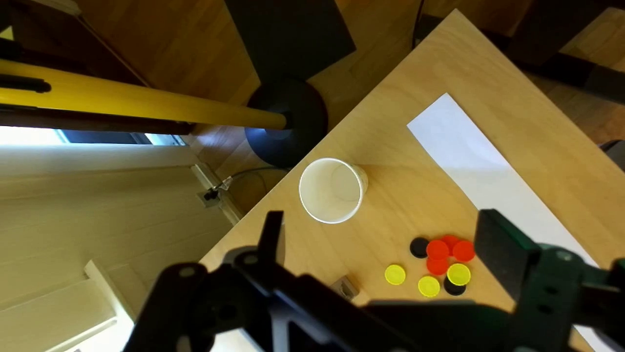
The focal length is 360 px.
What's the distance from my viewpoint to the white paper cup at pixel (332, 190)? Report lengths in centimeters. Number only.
59.8
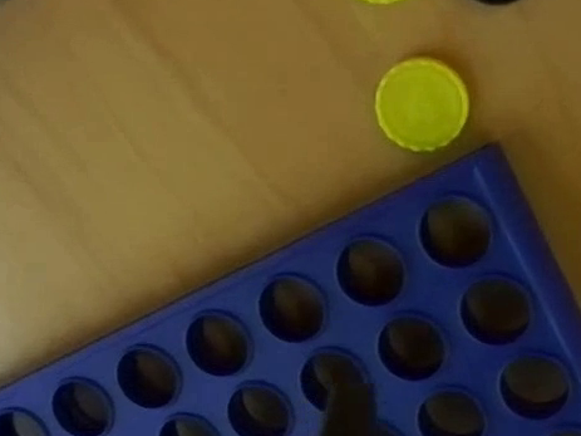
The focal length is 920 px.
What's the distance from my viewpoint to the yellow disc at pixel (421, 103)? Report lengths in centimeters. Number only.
31.4
